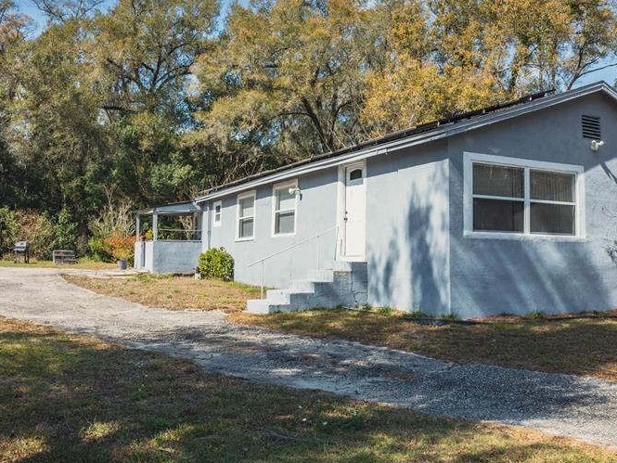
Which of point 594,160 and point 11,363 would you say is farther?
point 594,160

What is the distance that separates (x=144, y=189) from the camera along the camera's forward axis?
101 ft

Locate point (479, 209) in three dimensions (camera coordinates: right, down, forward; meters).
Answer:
(3.07, -0.40, 10.98)

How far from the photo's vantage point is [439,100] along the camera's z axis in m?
24.0

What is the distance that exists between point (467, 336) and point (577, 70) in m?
21.8

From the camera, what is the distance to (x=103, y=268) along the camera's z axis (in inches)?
924

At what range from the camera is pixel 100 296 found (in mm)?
13710

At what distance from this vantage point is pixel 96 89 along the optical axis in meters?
29.9

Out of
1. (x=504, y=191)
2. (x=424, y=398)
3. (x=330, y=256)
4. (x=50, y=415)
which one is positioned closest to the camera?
(x=50, y=415)

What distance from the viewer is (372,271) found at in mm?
12305

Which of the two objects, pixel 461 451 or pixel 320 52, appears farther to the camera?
pixel 320 52

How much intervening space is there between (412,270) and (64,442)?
813 centimetres

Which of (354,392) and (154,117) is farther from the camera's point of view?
(154,117)

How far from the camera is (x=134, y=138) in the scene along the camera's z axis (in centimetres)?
3026

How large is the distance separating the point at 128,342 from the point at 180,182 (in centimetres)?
2234

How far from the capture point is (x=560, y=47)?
26091mm

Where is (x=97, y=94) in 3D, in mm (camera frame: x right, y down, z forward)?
(-10036, -6559, 29632)

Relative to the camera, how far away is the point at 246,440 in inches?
161

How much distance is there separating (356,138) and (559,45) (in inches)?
403

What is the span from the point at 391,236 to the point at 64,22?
28.7 meters

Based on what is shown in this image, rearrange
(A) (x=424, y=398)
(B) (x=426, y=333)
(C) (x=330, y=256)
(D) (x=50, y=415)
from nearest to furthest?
1. (D) (x=50, y=415)
2. (A) (x=424, y=398)
3. (B) (x=426, y=333)
4. (C) (x=330, y=256)

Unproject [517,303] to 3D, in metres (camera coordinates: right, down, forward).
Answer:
(3.81, 1.32, 11.15)

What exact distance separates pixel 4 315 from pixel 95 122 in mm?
21517
